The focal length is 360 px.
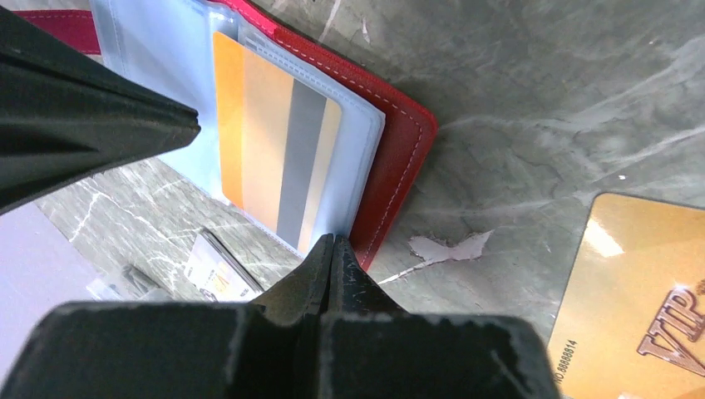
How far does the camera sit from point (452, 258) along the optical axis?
12.7 cm

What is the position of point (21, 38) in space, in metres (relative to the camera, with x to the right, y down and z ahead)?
(-0.102, -0.050, 0.110)

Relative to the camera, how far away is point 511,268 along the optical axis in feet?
0.378

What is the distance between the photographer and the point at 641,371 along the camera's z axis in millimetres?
107

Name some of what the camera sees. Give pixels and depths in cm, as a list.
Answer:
- gold card marked VIP [648, 299]: 9.5 cm

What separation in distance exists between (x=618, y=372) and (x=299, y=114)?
0.133 meters

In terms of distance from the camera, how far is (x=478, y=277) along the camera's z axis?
0.125 metres

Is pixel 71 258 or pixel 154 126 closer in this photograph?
pixel 154 126

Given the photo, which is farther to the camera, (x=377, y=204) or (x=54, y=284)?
(x=54, y=284)

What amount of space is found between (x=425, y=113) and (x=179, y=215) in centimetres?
20.7

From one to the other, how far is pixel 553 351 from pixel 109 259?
50.9 centimetres

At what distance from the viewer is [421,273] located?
0.141 metres

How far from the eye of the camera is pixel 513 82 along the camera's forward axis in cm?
8.7

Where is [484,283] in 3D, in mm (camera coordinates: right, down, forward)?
(46, 29, 125)

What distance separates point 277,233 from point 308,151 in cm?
5.9

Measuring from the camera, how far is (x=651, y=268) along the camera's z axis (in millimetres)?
91

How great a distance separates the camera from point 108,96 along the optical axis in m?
0.121

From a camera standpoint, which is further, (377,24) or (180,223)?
(180,223)
